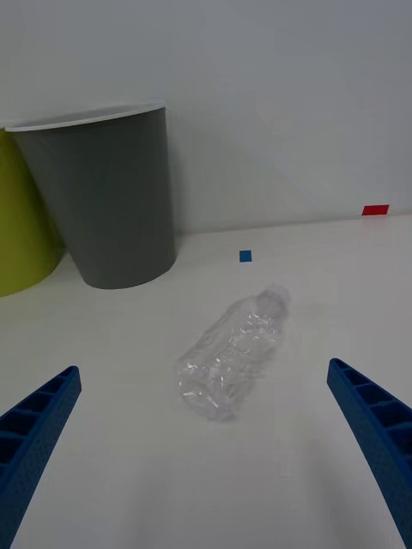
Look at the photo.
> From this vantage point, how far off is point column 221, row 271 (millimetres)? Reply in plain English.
The image puts point column 221, row 271 at a depth of 503 millimeters.
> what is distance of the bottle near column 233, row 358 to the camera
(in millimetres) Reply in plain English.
The bottle near column 233, row 358 sits 351 millimeters from the camera.
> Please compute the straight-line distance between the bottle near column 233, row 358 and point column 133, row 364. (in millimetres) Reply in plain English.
The estimated distance from point column 133, row 364 to the bottle near column 233, row 358 is 106 millimeters.
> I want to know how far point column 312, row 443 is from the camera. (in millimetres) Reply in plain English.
The camera's distance to point column 312, row 443 comes out to 263 millimeters.
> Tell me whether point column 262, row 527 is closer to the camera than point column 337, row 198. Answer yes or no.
yes
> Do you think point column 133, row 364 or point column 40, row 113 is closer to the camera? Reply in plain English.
Of point column 133, row 364 and point column 40, row 113, the camera is closer to point column 133, row 364.
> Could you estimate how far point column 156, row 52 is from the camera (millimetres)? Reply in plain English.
Measured from the camera, point column 156, row 52 is 483 millimeters away.
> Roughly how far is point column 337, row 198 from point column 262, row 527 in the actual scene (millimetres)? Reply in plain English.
A straight line from point column 337, row 198 to point column 262, row 527 would be 524 millimeters long.
